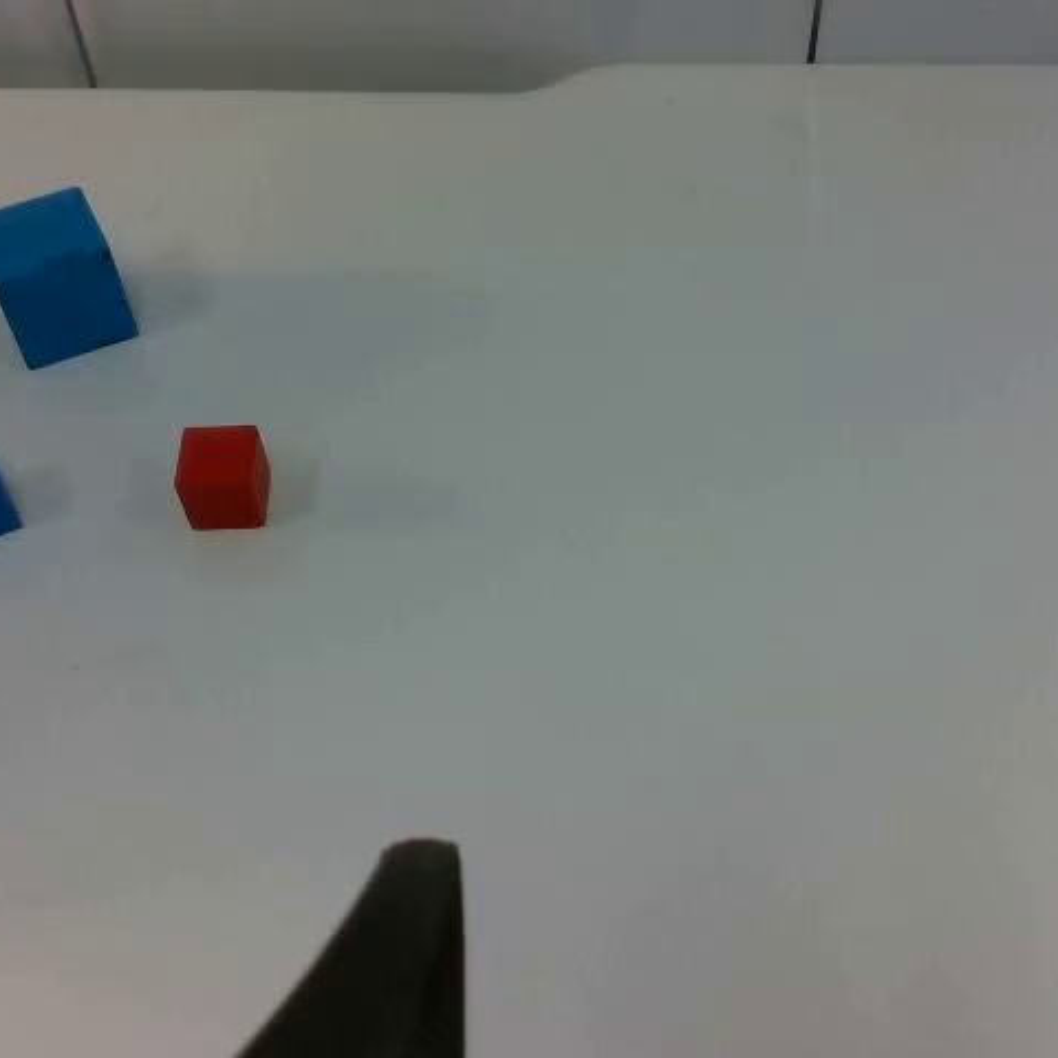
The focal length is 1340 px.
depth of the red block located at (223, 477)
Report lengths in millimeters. 507 millimeters
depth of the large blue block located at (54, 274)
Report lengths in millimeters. 562 millimeters
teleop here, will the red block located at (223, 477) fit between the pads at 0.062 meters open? Yes
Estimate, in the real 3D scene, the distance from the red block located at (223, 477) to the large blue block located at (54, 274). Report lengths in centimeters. 13 centimeters
